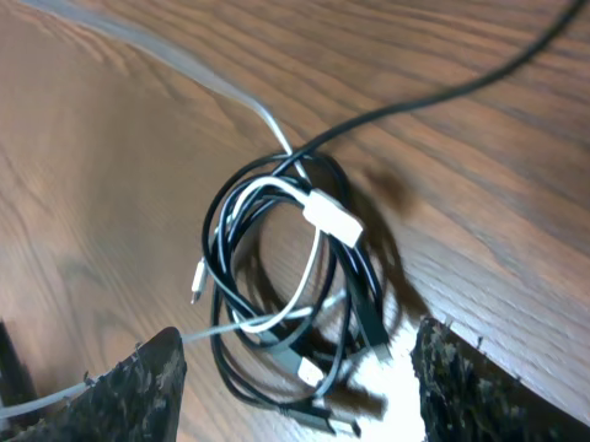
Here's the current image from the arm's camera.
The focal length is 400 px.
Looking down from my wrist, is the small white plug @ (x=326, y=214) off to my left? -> No
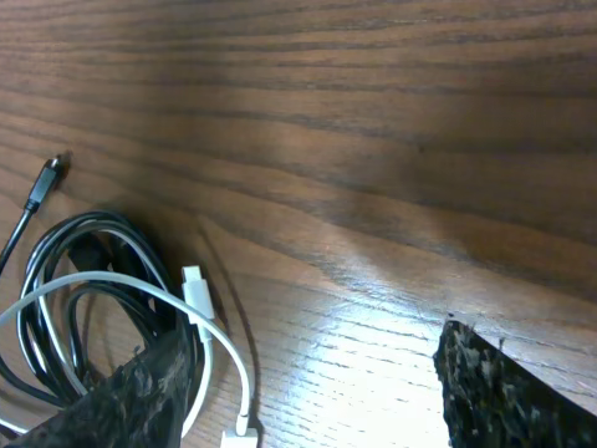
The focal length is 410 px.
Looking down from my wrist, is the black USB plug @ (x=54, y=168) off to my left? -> Yes
